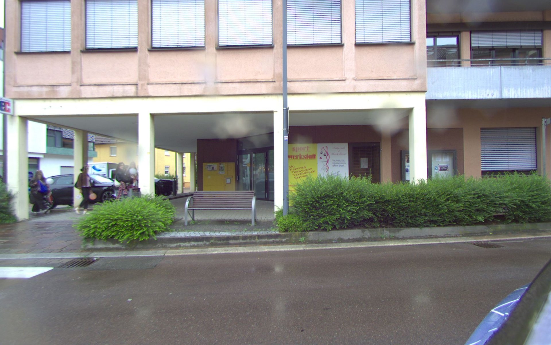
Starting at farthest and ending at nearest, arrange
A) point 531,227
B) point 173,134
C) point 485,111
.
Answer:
point 173,134, point 485,111, point 531,227

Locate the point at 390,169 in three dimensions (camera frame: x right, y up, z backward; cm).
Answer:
(448, -1, -1073)

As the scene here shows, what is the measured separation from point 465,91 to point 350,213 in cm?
617

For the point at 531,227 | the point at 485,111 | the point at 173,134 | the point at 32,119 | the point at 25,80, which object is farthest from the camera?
the point at 173,134

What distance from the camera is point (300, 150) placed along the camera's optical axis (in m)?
10.9

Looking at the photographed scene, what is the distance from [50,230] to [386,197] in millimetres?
8367

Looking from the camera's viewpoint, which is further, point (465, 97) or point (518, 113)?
point (518, 113)

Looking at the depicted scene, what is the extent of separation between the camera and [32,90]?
8.40 metres

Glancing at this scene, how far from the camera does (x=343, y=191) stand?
6.53 meters

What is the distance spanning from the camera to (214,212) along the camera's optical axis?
30.6 feet

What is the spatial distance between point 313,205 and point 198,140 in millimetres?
9280

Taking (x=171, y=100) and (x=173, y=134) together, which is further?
(x=173, y=134)

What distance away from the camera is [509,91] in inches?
358

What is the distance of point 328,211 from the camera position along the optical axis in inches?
255

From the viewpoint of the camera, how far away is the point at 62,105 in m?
8.45

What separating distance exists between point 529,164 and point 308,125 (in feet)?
27.6

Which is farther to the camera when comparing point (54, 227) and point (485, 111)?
point (485, 111)

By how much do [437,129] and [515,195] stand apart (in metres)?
4.06

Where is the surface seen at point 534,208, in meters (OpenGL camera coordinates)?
(6.73, -0.95, -7.31)

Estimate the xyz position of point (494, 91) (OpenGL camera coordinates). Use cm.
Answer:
(709, 238, -907)

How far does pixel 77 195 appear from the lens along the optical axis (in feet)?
31.6

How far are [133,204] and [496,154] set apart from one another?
12.4 m

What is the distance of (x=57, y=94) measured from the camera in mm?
8358
